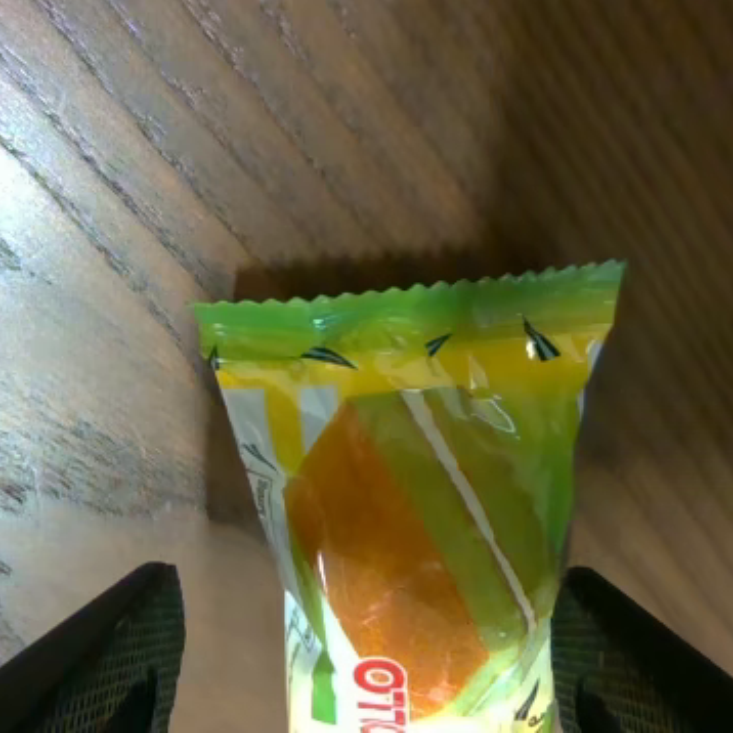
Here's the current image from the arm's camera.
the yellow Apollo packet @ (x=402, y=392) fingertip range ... 3 centimeters
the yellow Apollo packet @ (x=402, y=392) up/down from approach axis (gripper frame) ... up: 3 centimeters
